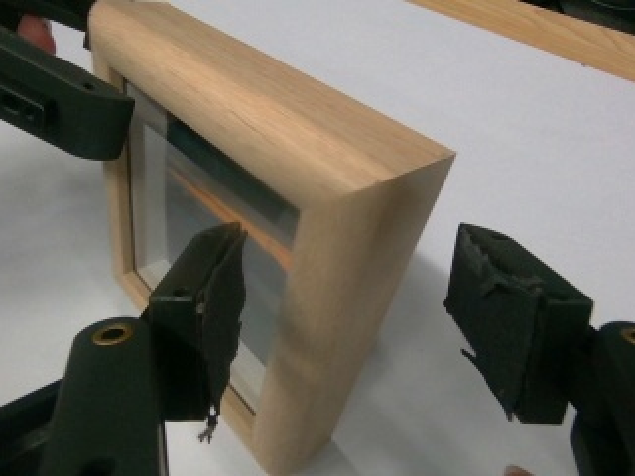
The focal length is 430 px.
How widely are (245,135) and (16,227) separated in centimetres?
22.7

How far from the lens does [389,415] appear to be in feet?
0.546

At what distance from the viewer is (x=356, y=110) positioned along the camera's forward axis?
0.085m

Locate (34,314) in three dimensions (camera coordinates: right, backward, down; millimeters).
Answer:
(-138, -204, 37)

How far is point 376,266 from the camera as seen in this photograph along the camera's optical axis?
78 millimetres

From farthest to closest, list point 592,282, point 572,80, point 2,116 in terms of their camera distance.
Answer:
point 572,80 > point 592,282 > point 2,116

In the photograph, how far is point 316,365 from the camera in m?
0.088

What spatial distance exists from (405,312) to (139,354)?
0.149 meters

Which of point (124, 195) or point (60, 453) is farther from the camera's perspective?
point (124, 195)

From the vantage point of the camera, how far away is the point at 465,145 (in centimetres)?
25.5

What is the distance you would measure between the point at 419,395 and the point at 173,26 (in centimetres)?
15.2

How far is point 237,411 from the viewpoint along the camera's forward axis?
0.138 meters

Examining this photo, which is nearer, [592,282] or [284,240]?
[284,240]

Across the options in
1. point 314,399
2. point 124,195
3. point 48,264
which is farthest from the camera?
point 48,264

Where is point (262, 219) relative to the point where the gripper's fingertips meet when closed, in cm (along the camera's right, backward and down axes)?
(-1.6, 2.6, -1.0)

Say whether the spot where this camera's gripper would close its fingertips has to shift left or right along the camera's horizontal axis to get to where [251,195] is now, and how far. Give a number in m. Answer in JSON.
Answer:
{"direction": "left", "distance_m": 0.019}

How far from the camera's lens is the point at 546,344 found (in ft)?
0.236

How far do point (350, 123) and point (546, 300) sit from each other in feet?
0.147

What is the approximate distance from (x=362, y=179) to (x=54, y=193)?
0.252 m

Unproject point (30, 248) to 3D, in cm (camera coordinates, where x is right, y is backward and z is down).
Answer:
(-15.7, -23.0, 0.6)

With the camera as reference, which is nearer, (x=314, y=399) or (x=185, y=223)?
(x=314, y=399)

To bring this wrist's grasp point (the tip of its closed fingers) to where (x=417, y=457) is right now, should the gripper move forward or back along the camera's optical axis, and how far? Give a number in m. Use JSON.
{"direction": "forward", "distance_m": 0.044}

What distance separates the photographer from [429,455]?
157 mm

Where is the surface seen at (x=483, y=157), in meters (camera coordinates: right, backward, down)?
(0.094, -0.249, -0.046)

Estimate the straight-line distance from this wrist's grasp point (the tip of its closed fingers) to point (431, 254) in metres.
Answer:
0.110

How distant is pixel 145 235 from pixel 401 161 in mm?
125

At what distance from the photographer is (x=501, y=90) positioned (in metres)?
0.286
